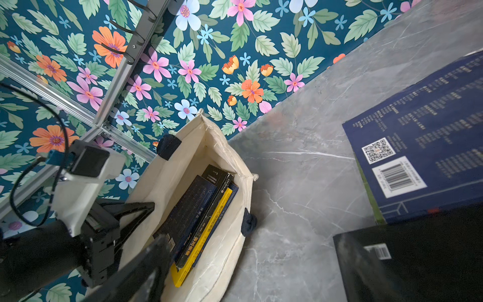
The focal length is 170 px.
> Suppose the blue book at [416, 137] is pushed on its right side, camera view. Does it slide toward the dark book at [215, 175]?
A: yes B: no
A
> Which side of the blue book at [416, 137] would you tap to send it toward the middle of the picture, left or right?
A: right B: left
A
